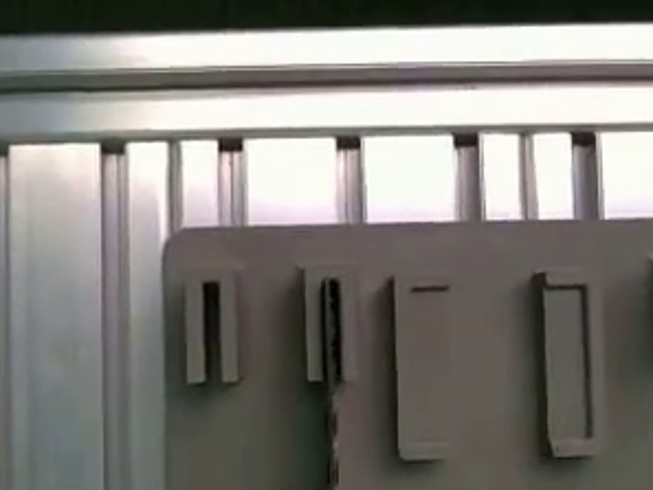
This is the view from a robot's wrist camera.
What's the depth of the point at (5, 354) in this frame, in centimetres? Roughly is fine.
28 cm
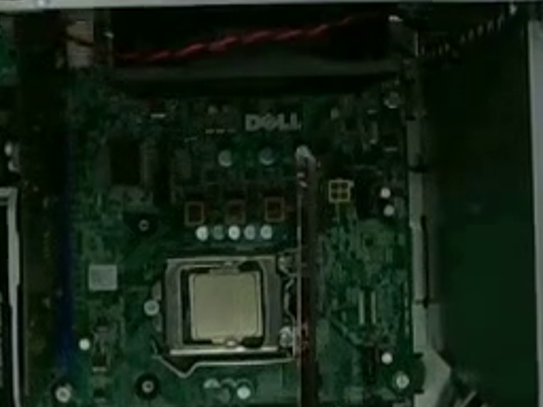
What's the depth of the point at (361, 107) in this frame, in centimetres? Roughly is fine.
40 cm
